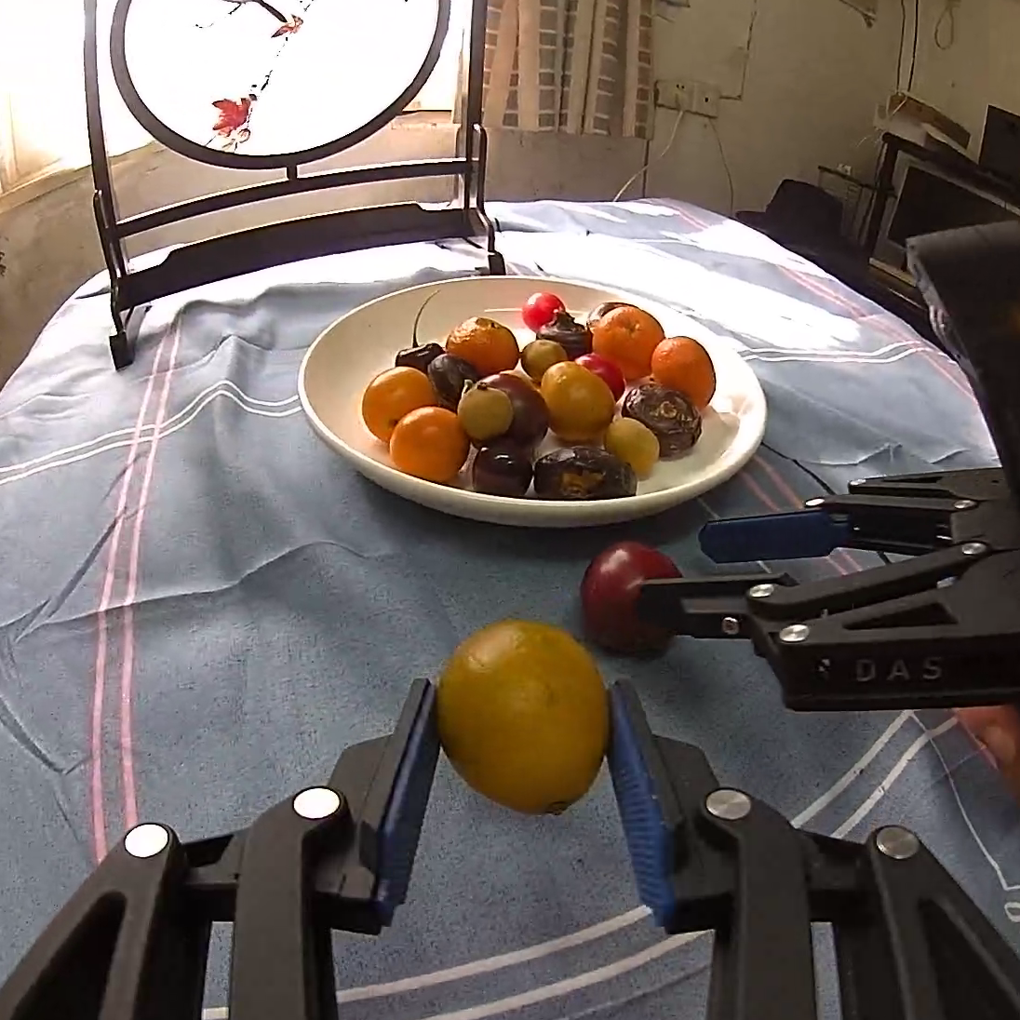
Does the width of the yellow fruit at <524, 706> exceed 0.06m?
No.
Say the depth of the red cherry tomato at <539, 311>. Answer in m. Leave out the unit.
0.361
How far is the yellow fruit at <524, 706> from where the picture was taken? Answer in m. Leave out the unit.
0.104
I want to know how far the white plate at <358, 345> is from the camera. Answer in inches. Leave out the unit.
12.8
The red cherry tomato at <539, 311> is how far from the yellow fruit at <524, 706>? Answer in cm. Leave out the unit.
32.1
